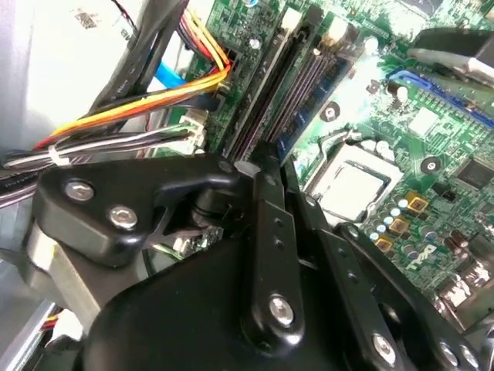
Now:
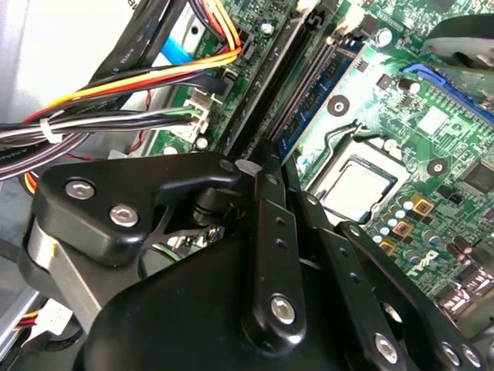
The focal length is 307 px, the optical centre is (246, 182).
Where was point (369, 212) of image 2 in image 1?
[365, 211]
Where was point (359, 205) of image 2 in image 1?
[355, 204]
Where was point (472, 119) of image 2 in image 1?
[463, 118]
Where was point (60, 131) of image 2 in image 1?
[67, 156]
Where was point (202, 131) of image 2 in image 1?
[199, 144]
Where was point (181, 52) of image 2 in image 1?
[173, 75]
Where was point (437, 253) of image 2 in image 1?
[435, 247]
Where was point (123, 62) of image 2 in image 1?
[119, 92]
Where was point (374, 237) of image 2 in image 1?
[371, 235]
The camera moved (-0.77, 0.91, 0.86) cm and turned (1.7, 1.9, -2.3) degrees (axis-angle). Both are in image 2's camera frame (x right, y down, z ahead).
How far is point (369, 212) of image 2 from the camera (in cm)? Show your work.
Same point in image 1: (365, 211)
Lens distortion: small
Corrected for the turn = (365, 211) rotated by (-1.7, -1.9, 2.3) degrees = (352, 224)
Parallax in x = 352 - 369 = -17 px
Pixels from centre = 352 - 246 = 106 px
Depth = (focal length · move right - pixels from centre · move ahead) / parallax = (307 · (-0.77) - 106 · 0.86) / (-17) = (-236.39 - 91.16) / (-17) = -327.55 / (-17) = 19.3 cm
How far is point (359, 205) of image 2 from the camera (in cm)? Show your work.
Same point in image 1: (355, 204)
Lens distortion: small
Corrected for the turn = (355, 204) rotated by (-1.7, -1.9, 2.3) degrees = (343, 217)
Parallax in x = 343 - 359 = -16 px
Pixels from centre = 343 - 246 = 97 px
Depth = (focal length · move right - pixels from centre · move ahead) / parallax = (307 · (-0.77) - 97 · 0.86) / (-16) = (-236.39 - 83.42) / (-16) = -319.81 / (-16) = 20.0 cm
